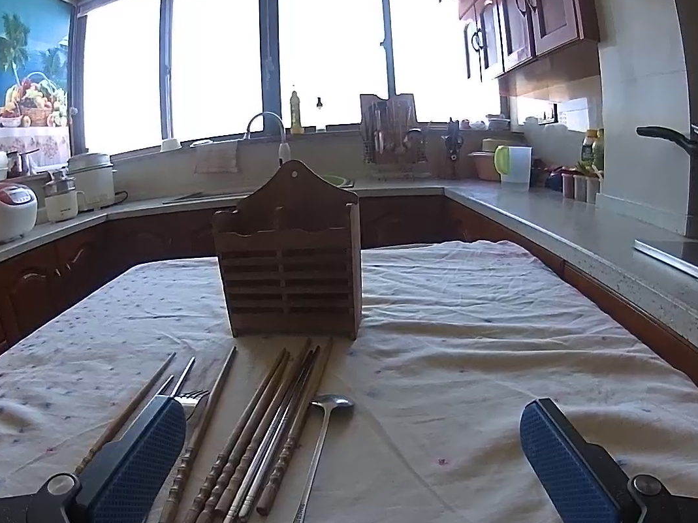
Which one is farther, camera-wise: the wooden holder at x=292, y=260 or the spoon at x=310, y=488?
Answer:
the wooden holder
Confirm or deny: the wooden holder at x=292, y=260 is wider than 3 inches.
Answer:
yes
